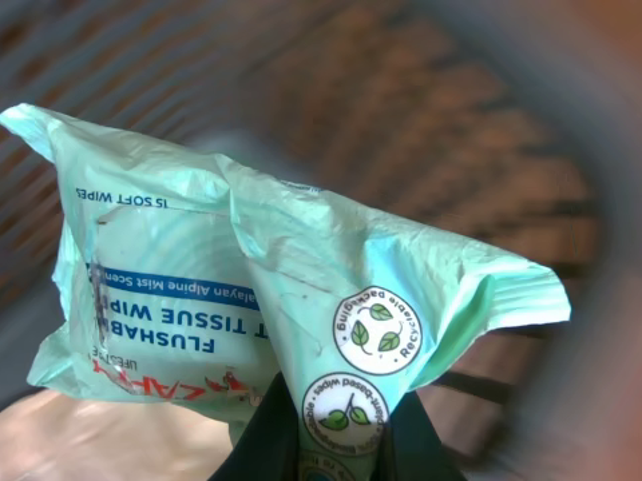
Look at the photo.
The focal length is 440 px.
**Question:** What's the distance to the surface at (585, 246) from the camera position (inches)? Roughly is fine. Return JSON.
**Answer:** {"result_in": 21}

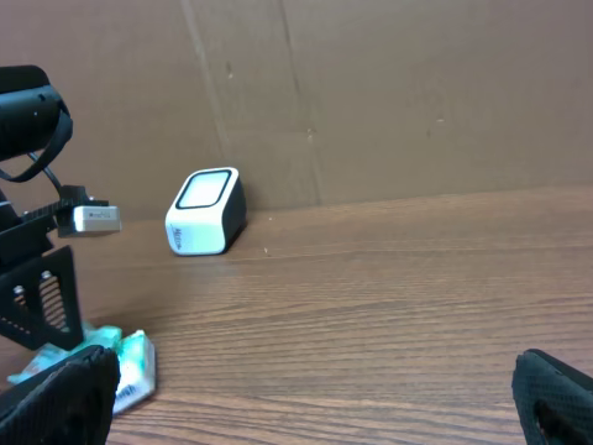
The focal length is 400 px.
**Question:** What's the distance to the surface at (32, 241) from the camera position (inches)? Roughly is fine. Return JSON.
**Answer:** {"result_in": 12}

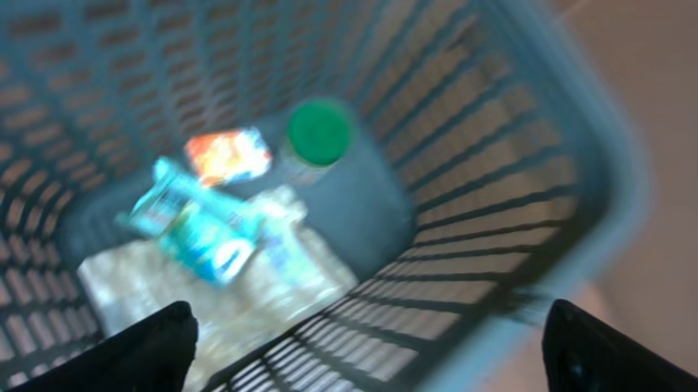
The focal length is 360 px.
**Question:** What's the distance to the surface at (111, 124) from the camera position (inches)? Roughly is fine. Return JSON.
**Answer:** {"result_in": 11}

